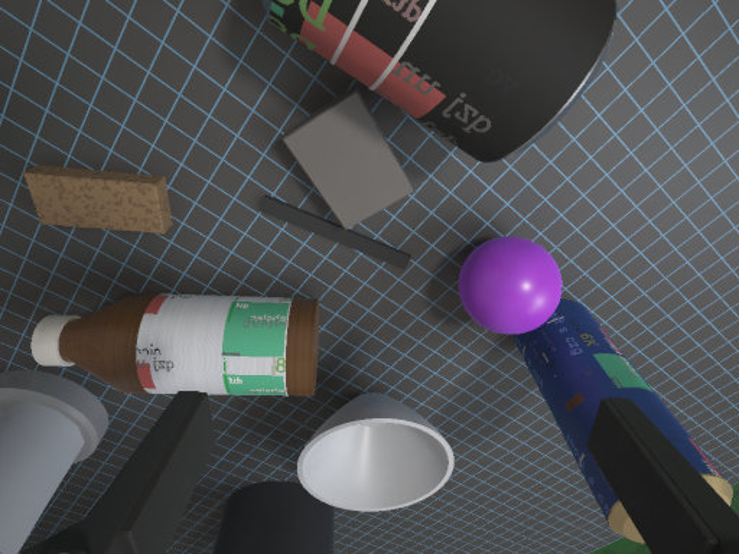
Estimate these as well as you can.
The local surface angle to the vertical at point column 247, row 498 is 1 deg.
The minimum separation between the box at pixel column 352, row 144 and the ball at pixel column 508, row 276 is 5.1 cm.
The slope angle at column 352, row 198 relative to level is 0 deg.
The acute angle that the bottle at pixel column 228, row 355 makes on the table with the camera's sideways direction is 4 deg.
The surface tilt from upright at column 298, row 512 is 1 deg.
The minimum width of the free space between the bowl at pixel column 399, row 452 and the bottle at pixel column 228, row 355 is 2.7 cm.
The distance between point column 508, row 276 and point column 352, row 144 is 10.3 cm.
